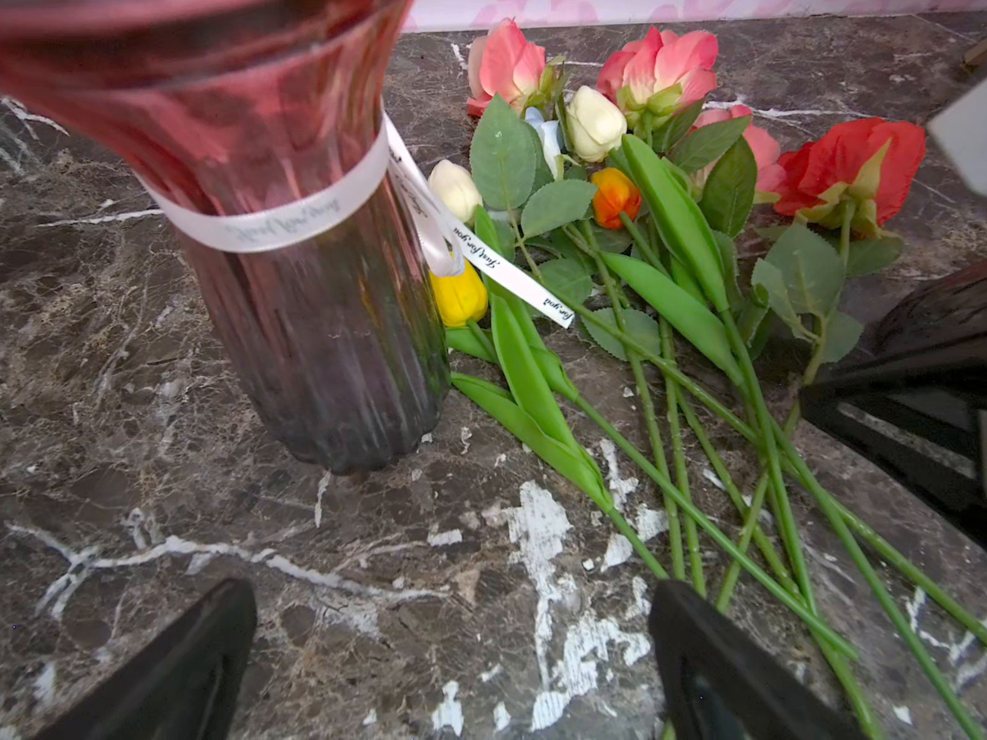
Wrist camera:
Left of the end effector or right of it, where's the red rose at (863,161)?
right
Left of the end effector or right of it, where's the white rose at (596,121)?
right
up or down, end-effector frame, gripper line to the red rose at (863,161), how far
73 millimeters up
how do i move the hand so it points straight at the yellow tulip at (462,299), left/right and up/down
7 millimeters to the right; 7 millimeters up
Sideways and up-down adjustment to point the claw at the orange tulip at (617,197)?
111 millimeters to the right; 53 millimeters up
